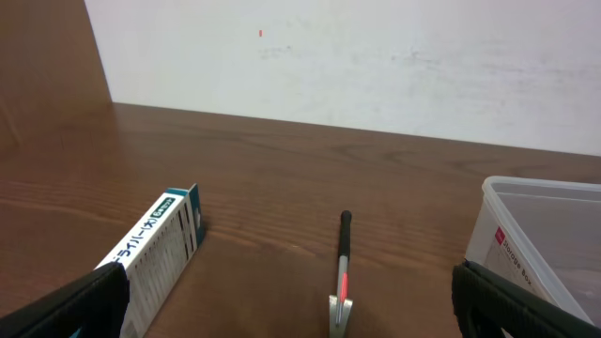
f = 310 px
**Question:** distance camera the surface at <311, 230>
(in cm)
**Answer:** Around 36.0 centimetres.

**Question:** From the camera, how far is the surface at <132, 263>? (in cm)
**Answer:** Around 21.4 centimetres.

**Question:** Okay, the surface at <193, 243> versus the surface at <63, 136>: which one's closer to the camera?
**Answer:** The surface at <193, 243>.

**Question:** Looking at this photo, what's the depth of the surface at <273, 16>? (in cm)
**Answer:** Around 53.4 centimetres.

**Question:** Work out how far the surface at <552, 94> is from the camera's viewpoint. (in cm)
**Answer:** Around 51.4 centimetres.

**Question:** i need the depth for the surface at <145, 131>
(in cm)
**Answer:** Around 56.4 centimetres.

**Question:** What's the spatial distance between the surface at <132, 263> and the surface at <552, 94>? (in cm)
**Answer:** Around 65.3 centimetres.

